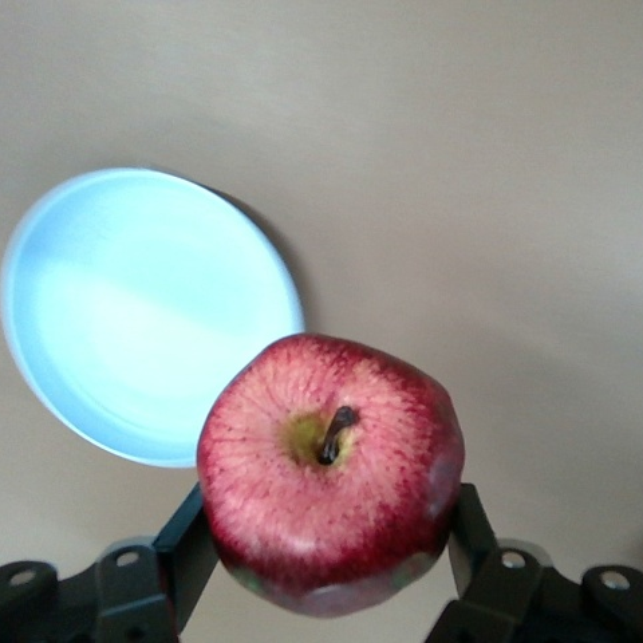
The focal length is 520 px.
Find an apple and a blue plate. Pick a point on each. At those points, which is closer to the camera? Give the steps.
Apple: pixel (331, 448), depth ≈ 12.7 cm
Blue plate: pixel (144, 291), depth ≈ 34.5 cm
Comparison: 12.7 < 34.5
Answer: apple
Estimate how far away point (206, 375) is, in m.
0.358
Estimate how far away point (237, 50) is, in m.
0.304
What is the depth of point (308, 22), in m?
0.297
